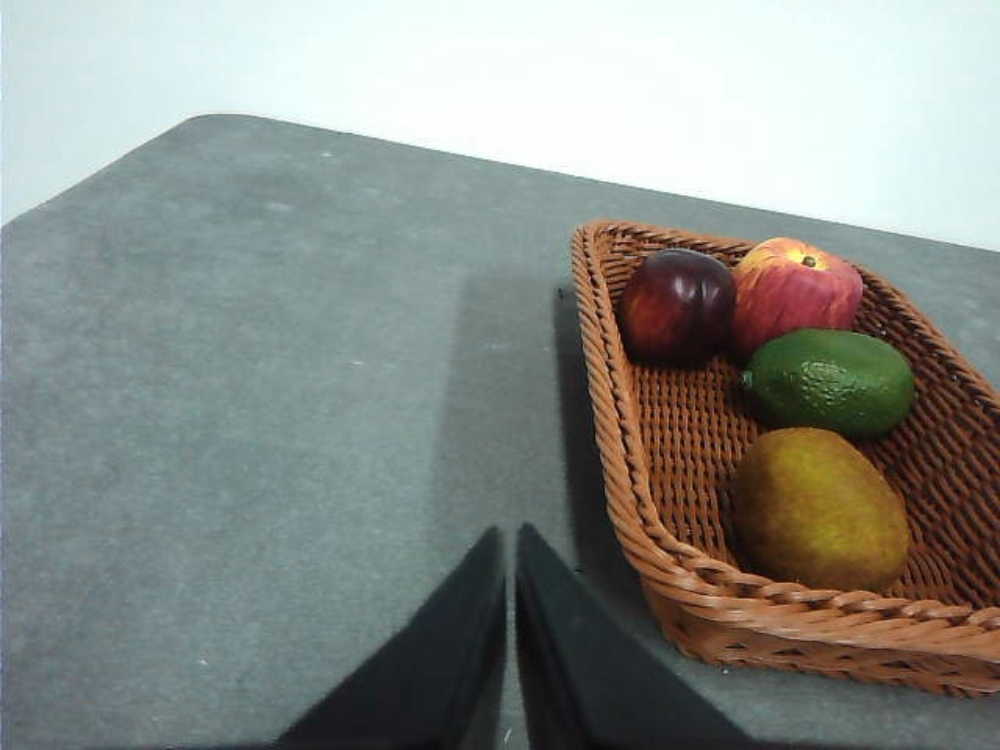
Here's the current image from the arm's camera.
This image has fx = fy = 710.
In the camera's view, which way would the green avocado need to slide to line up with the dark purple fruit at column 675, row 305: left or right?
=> left
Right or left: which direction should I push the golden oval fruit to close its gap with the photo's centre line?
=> left
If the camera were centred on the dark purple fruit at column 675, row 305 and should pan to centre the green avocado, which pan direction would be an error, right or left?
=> left
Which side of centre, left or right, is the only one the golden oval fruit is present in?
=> right
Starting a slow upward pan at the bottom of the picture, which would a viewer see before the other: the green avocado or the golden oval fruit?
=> the golden oval fruit
